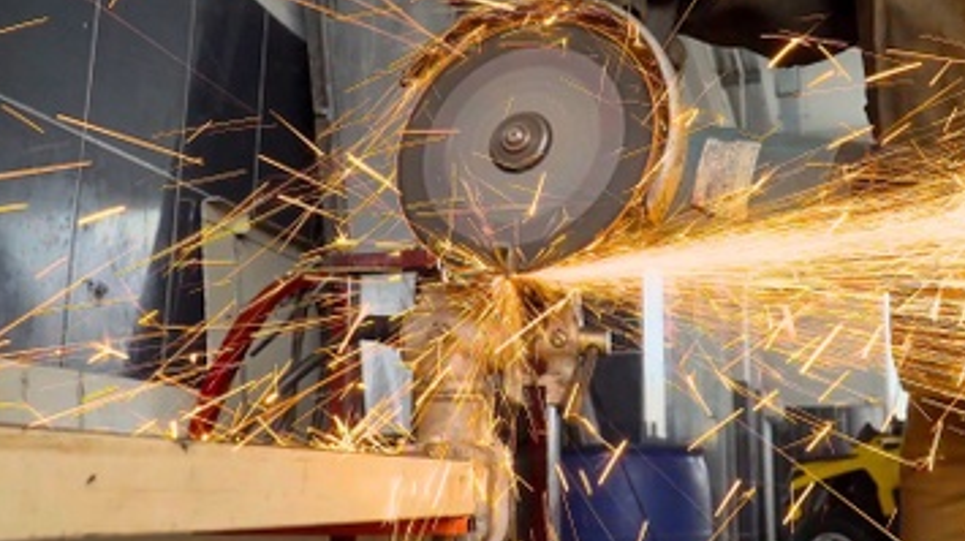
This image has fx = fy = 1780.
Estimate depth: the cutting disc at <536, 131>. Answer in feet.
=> 4.5 ft
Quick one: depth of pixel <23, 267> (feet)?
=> 4.8 ft
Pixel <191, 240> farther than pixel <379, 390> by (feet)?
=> 1.1 ft
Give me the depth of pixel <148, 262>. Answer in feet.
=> 5.4 ft
